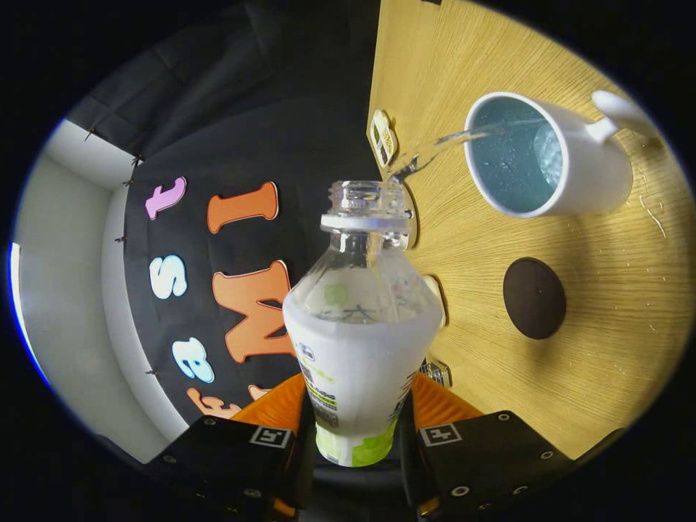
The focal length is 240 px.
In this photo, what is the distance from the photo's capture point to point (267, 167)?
820 millimetres

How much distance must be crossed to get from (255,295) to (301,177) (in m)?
0.500

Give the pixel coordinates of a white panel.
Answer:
[67,290]

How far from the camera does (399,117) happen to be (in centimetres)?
47.8

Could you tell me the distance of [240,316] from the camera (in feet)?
2.474

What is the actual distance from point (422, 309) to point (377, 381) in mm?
35

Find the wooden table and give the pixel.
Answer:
(612,348)

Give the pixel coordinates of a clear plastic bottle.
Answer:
(359, 326)

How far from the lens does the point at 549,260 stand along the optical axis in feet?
0.669

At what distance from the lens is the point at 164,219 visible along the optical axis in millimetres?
850

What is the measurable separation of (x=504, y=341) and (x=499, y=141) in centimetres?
33.3

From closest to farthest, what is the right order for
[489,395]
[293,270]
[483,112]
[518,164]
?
[483,112] → [518,164] → [489,395] → [293,270]

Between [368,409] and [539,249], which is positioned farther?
[539,249]

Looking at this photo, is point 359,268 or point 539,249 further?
point 539,249

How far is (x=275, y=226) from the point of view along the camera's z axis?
2.569ft

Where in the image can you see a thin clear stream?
(438, 148)

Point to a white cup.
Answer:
(550, 156)

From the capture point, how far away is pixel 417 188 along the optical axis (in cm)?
51.3

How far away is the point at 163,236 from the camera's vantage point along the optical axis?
2.747 feet

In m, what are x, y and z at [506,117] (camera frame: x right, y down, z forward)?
(0.144, -0.157, 0.142)

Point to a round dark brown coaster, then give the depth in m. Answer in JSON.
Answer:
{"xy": [533, 297], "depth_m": 0.235}

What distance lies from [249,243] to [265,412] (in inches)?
30.63

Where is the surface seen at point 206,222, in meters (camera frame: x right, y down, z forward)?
(-0.558, -0.178, 0.814)
